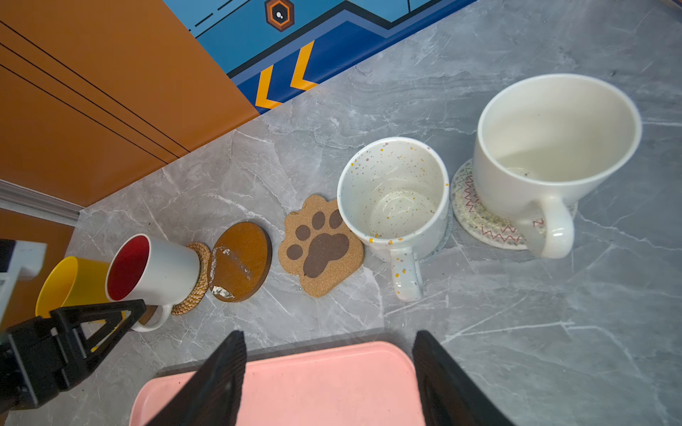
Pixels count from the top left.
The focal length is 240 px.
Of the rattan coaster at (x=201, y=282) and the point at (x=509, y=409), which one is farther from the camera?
the rattan coaster at (x=201, y=282)

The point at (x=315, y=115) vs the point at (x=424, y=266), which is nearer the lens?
the point at (x=424, y=266)

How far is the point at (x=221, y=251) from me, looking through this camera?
about 0.365 m

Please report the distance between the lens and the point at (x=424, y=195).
about 0.264 m

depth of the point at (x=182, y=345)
about 0.344 m

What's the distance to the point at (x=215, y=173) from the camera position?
about 0.462 m

